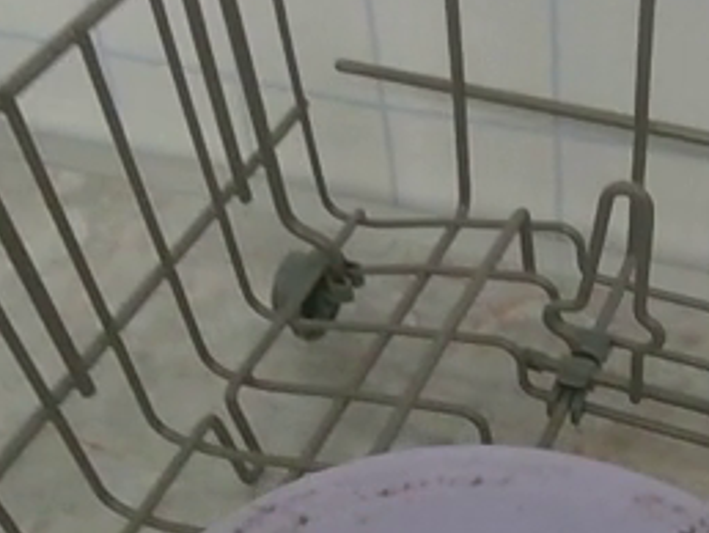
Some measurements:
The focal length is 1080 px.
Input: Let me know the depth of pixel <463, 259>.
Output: 43.4 cm.
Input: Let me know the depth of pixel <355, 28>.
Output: 45.3 cm.
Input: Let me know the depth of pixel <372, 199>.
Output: 50.9 cm.
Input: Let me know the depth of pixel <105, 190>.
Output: 51.1 cm.
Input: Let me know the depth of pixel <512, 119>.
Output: 44.0 cm.
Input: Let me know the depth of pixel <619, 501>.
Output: 8.2 cm.
